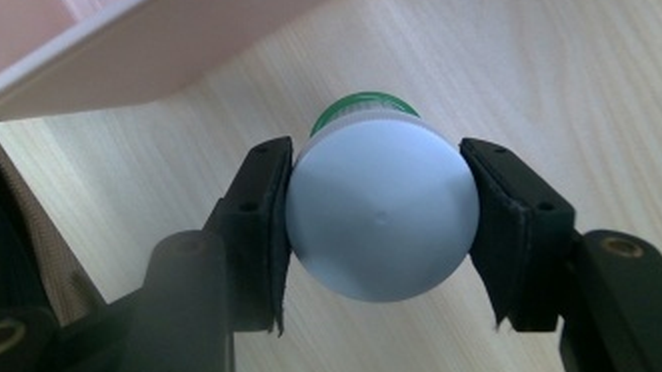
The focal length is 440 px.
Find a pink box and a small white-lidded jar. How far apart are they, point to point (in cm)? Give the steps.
Pink box: pixel (87, 1), depth: about 20.8 cm
Small white-lidded jar: pixel (383, 199), depth: about 7.9 cm
Difference in the image plane: about 15.1 cm
Depth difference = 20.8 - 7.9 = 12.9 cm
Straight-line distance = sqrt(difference in the image plane^2 + depth difference^2) = sqrt(15.1^2 + 12.9^2) = 19.9 cm
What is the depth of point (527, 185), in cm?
7.7
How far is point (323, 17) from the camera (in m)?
0.21
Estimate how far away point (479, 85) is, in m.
0.21
